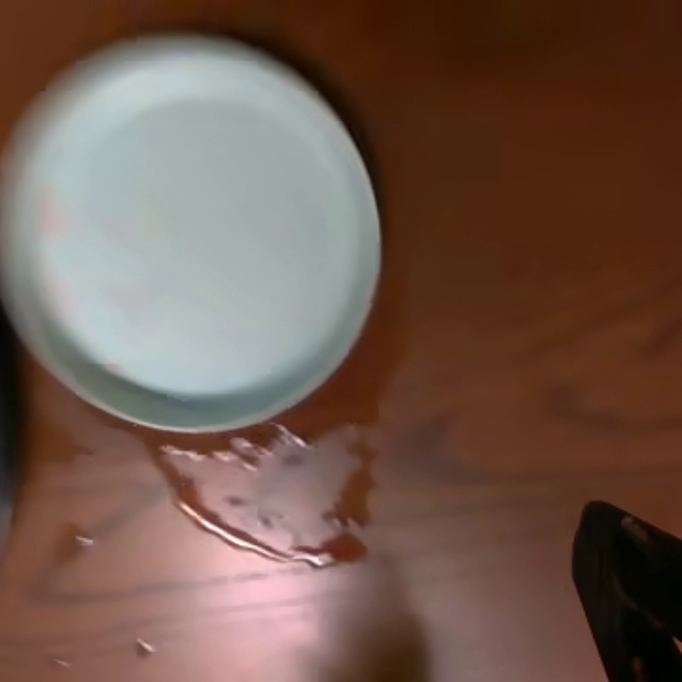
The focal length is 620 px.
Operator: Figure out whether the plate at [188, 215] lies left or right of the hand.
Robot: left
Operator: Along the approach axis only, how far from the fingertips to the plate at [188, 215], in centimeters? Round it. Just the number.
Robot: 24
